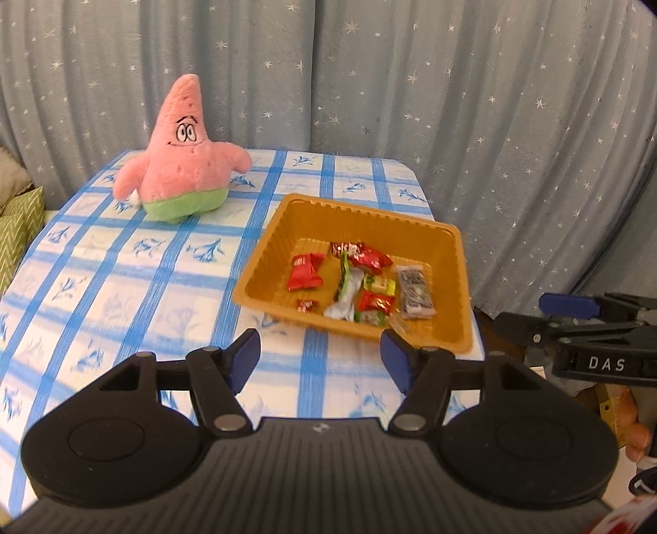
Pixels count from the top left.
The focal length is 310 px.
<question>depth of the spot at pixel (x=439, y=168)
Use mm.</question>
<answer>The spot at pixel (x=439, y=168) has a depth from the camera of 838 millimetres.</answer>
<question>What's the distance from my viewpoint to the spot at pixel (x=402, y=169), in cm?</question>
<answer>The spot at pixel (x=402, y=169) is at a depth of 71 centimetres.</answer>
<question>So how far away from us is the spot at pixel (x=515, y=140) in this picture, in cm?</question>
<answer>Along the camera's viewing axis, the spot at pixel (x=515, y=140) is 72 centimetres out.</answer>
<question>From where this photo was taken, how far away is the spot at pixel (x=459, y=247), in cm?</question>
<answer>The estimated depth of the spot at pixel (x=459, y=247) from the camera is 41 centimetres.</answer>
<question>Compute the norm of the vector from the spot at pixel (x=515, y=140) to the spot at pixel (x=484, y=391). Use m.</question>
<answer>The distance of the spot at pixel (x=515, y=140) from the spot at pixel (x=484, y=391) is about 0.93 metres.</answer>
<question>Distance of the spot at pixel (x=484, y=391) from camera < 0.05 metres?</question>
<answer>no</answer>
